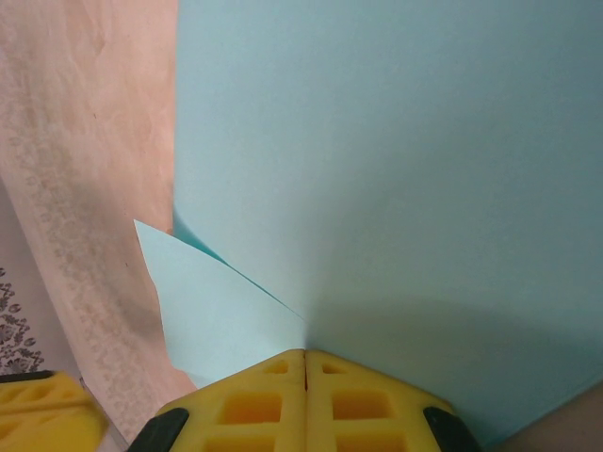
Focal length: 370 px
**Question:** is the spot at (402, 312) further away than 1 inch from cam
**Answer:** Yes.

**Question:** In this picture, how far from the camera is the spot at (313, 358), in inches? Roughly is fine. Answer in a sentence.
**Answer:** The distance between the lens and the spot at (313, 358) is 3 inches.

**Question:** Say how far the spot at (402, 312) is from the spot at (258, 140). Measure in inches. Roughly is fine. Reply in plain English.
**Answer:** Straight-line distance, the spot at (402, 312) to the spot at (258, 140): 2 inches.

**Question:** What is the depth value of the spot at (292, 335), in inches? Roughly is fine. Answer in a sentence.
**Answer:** The spot at (292, 335) has a depth from the camera of 4 inches.

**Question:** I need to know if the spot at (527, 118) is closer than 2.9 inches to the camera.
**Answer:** Yes.

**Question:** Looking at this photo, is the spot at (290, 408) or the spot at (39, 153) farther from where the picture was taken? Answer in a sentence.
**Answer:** Comparing the spot at (39, 153) and the spot at (290, 408), the more distant object is the spot at (39, 153).

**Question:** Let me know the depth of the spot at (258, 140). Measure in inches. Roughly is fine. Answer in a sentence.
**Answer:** Looking through the camera, the spot at (258, 140) is about 3 inches away.

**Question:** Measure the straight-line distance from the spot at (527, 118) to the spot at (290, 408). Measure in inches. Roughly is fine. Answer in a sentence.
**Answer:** As the crow flies, the spot at (527, 118) to the spot at (290, 408) is 2 inches.

